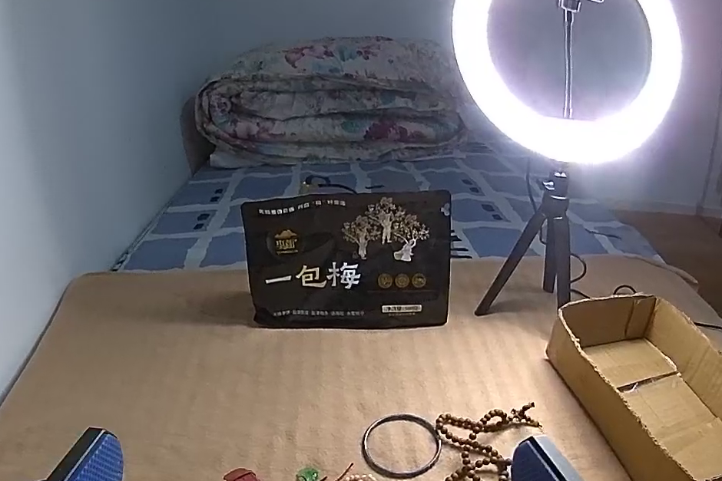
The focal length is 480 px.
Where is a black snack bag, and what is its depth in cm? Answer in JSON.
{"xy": [349, 261], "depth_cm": 54.7}
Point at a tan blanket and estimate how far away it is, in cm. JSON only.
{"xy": [173, 401], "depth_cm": 46.5}
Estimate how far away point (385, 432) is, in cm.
42.0
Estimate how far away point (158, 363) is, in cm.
51.7
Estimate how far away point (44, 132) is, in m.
0.558
